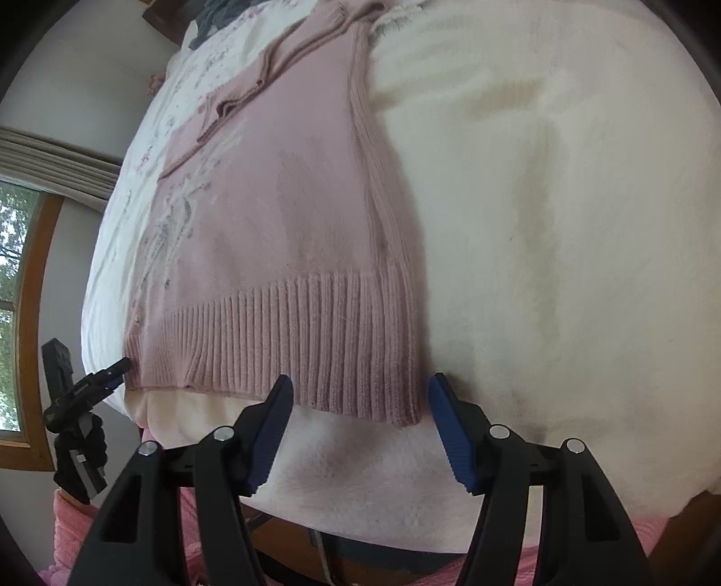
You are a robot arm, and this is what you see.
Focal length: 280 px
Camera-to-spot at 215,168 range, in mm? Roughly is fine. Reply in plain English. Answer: 241 mm, roughly.
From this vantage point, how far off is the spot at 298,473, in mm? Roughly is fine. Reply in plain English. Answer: Depth: 145 mm.
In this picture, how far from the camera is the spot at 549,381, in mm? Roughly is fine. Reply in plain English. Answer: I'd say 85 mm.
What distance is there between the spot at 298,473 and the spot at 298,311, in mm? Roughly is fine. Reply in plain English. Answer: Roughly 100 mm.
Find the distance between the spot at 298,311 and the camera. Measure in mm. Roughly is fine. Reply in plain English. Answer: Around 153 mm.
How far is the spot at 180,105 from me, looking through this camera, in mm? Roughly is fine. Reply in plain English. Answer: Looks like 493 mm.
